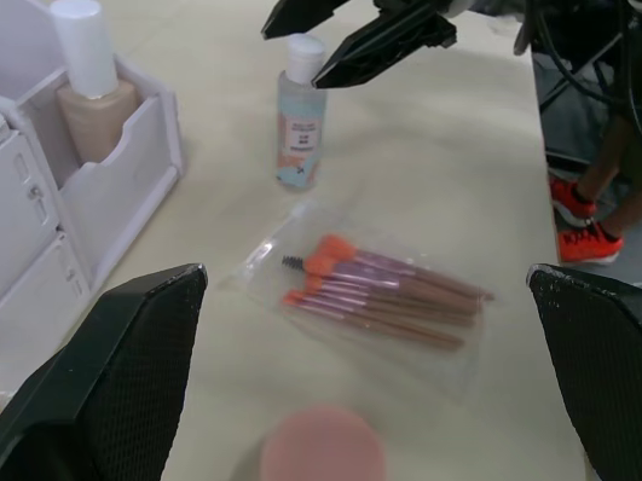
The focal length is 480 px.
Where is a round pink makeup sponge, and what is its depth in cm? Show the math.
Position in the image: (325, 438)
Endpoints: (261, 470), (385, 470)
Apparent span = 385 - 261 = 124 px
Real span ~ 5.5 cm
Distance = focal length * real span / apparent span = 480 * 5.5 / 124 = 21.3 cm
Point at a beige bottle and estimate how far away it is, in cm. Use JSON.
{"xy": [97, 102], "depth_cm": 25.7}
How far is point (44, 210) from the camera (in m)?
0.196
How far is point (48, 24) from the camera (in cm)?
27.1
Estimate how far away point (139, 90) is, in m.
0.287
